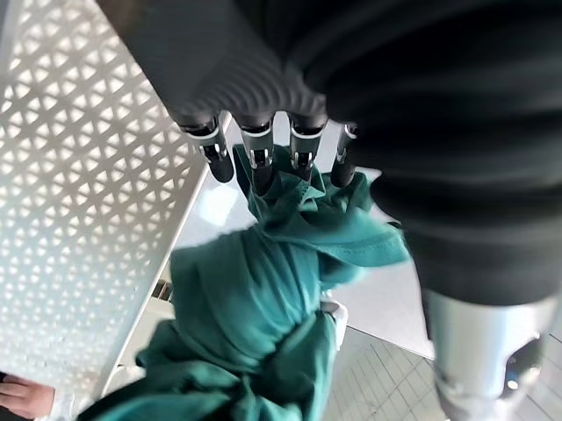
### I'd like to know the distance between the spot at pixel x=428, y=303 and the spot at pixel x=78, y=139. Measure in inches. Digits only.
9.8

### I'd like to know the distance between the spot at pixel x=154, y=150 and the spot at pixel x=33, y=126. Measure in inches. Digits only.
3.3

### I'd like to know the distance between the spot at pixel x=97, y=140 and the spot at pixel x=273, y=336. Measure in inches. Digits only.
7.6

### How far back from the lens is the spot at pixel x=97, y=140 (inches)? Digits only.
8.2

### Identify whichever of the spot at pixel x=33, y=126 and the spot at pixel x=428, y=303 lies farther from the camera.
spot at pixel x=33, y=126

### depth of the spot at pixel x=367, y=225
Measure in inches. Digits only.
5.9

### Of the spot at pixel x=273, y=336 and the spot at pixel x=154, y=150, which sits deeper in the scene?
spot at pixel x=154, y=150

